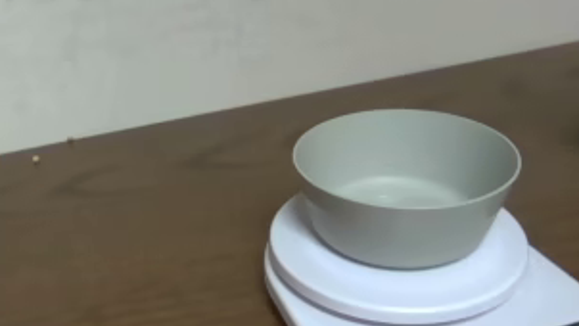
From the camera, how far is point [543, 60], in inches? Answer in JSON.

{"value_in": 29}

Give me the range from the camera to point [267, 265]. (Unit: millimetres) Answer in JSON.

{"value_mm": 366}

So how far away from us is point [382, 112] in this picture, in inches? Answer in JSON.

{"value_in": 16}

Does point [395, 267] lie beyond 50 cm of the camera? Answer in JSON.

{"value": false}

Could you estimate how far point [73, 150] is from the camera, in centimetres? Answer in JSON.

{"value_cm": 57}

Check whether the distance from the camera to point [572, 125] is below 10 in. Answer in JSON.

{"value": false}

